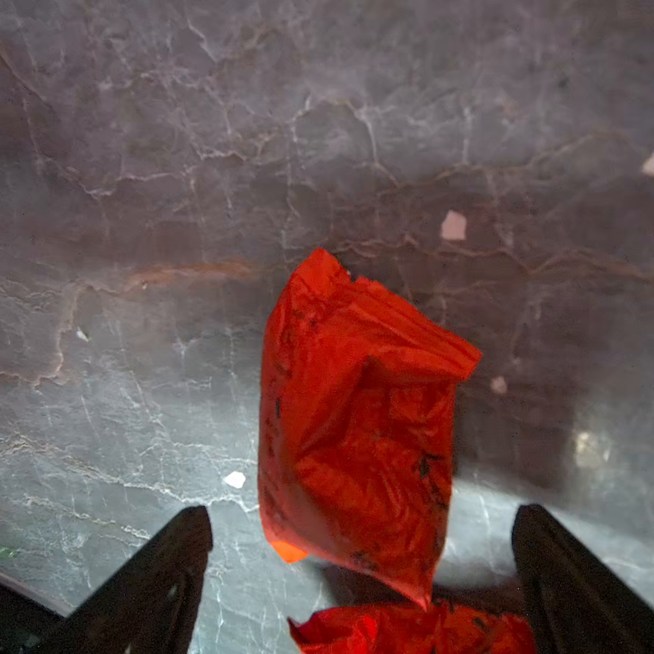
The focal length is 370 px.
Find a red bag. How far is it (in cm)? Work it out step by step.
Location: (355, 425)
Endpoints: (260, 406), (453, 443)
Span in pixels = sqrt((453 - 260)**2 + (443 - 406)**2) = 197 px
True span ~ 5.2 cm
Distance from the camera = focal length * true span / span in pixels = 370 * 5.2 / 197 = 9.8 cm
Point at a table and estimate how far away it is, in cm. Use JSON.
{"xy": [65, 338], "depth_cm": 14.5}
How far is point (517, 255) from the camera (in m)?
0.095
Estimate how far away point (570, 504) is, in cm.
10.7
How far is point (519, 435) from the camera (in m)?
0.106
